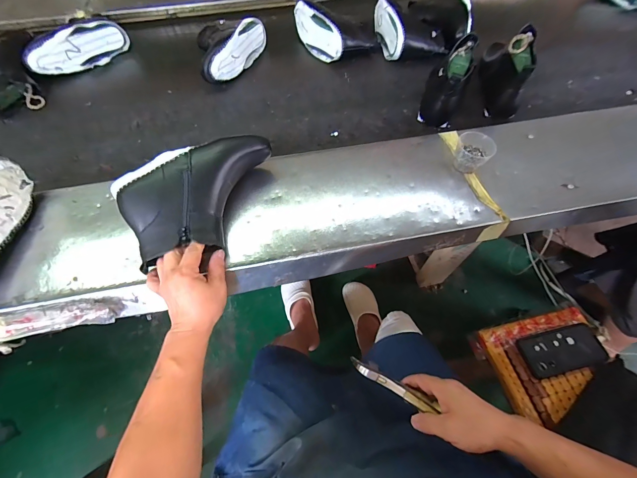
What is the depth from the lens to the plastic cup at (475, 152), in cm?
53.8
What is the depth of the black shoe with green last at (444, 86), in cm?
65.4
